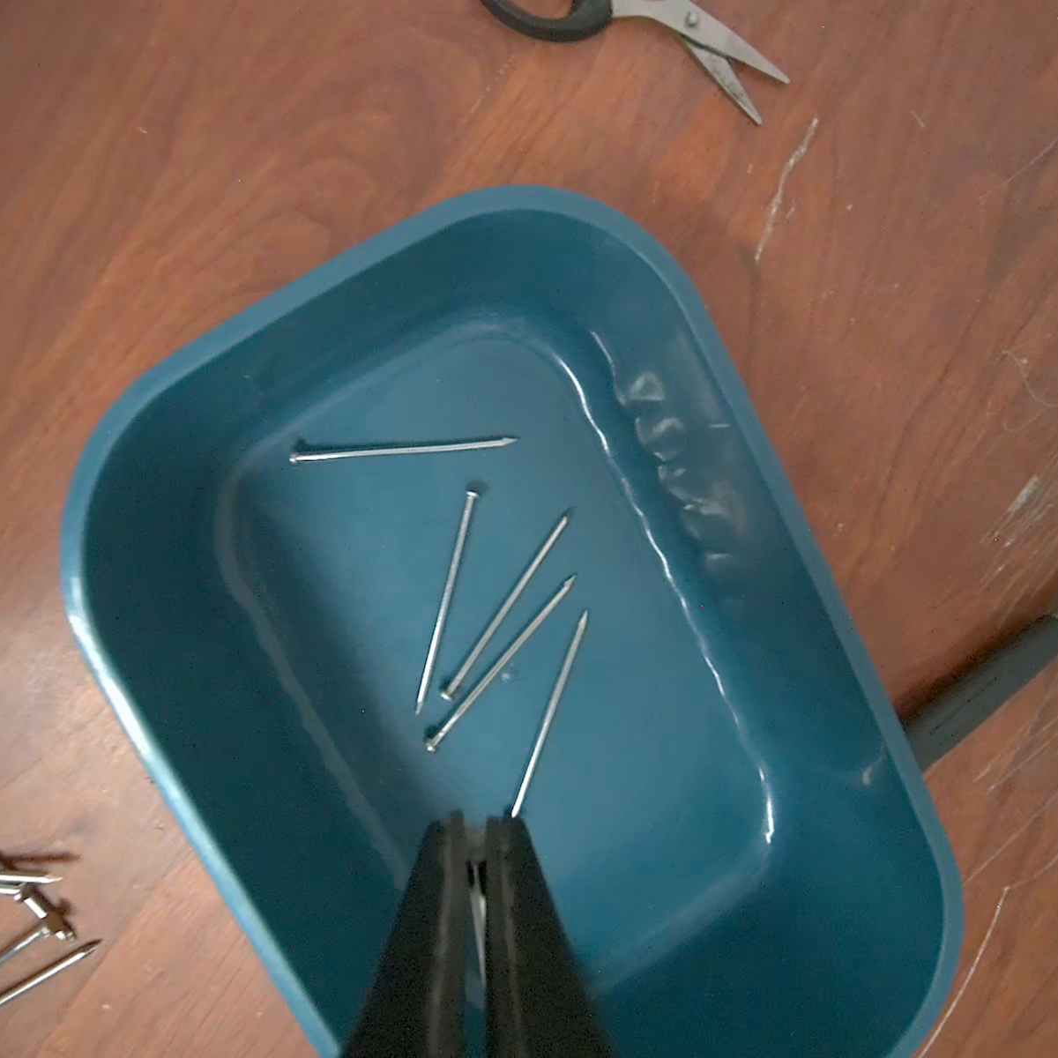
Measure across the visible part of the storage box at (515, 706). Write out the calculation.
Physical size ≈ 16.4 cm
Edges: (200, 856), (824, 560)
Apparent size = √((824 − 200)² + (856 − 560)²) = 691 px
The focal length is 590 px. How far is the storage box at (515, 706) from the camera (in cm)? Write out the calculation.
Distance = focal length × physical size ÷ apparent size = 590 × 16.4 ÷ 691 = 14.0 cm
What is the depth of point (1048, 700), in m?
0.23
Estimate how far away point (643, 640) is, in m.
0.21
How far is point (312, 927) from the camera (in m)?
0.15
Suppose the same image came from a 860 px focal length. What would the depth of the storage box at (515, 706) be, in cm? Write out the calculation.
Distance = focal length × physical size ÷ apparent size = 860 × 16.4 ÷ 691 = 20.4 cm
